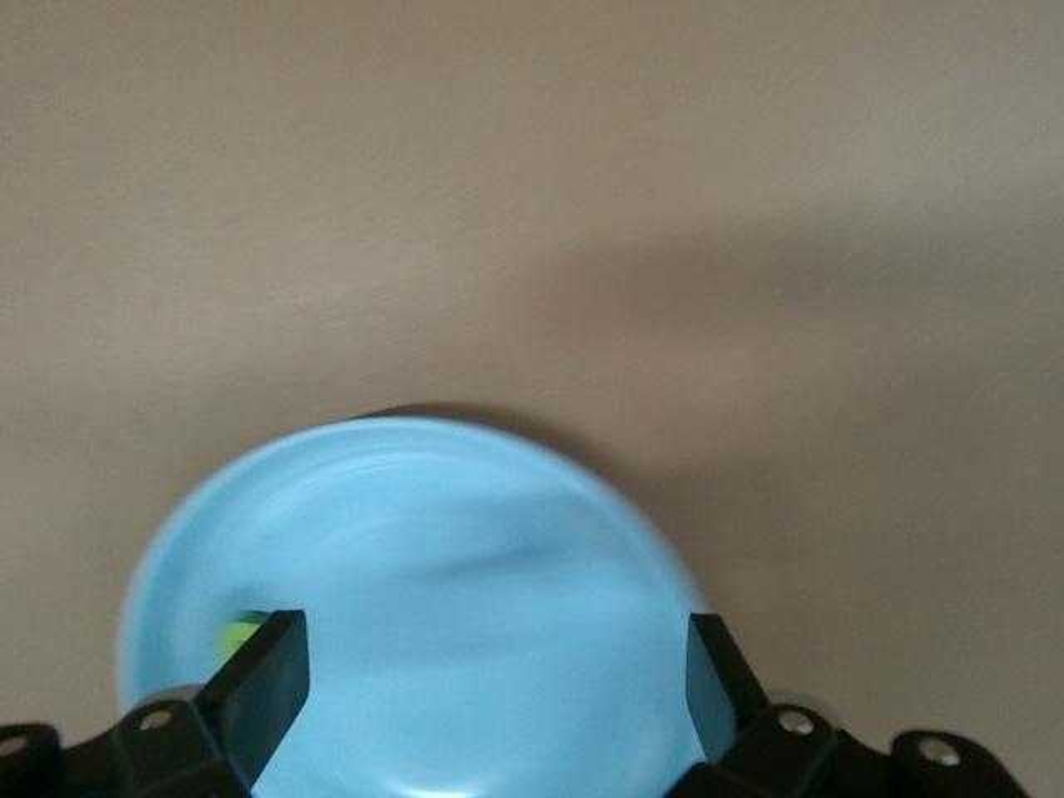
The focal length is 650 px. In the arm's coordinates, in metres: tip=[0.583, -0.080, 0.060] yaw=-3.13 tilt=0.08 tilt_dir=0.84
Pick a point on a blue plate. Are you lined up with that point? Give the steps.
Blue plate: pixel (496, 605)
Going straight down, the gripper lands at: (517, 557)
Error right in the image ≈ -0.008 m
Error up in the image ≈ -0.019 m
Image right, in the arm's axes = (cos(yaw), sin(yaw)) = (cos(-3.13), sin(-3.13)) = (-1.000, -0.012)
Image up, in the arm's axes = (-sin(yaw), cos(yaw)) = (0.012, -1.000)
Move = error right · image right + error up · image up = -0.008 · (-1.000, -0.012) + (-0.019) · (0.012, -1.000) = (0.008, 0.019) m
Target = tip + move = (0.583, -0.080) + (0.008, 0.019) = (0.591, -0.061) m
Length of the move = √(0.008² + 0.019²) = 0.021 m
Lined up (within 0.02 m)? 0.021 ≥ 0.02, so no
